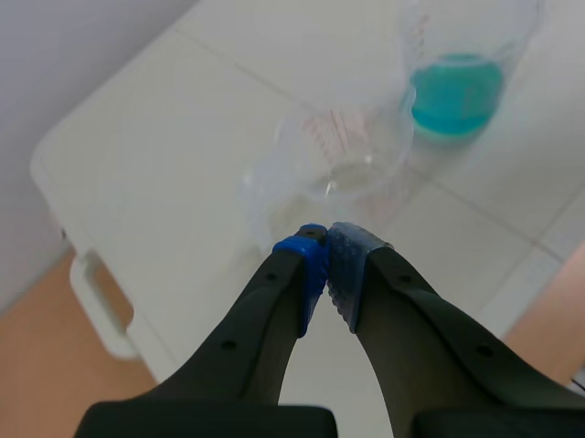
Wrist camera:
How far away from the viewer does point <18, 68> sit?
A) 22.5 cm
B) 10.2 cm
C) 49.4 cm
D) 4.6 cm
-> C)
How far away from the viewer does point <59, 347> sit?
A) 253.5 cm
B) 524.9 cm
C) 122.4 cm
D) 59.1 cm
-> D)
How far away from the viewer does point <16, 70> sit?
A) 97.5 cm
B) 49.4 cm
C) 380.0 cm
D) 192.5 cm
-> B)
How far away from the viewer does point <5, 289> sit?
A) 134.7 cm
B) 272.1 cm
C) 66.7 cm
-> C)
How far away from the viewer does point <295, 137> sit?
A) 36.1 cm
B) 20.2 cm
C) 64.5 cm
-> A)
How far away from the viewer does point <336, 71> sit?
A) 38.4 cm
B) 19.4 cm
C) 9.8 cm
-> A)
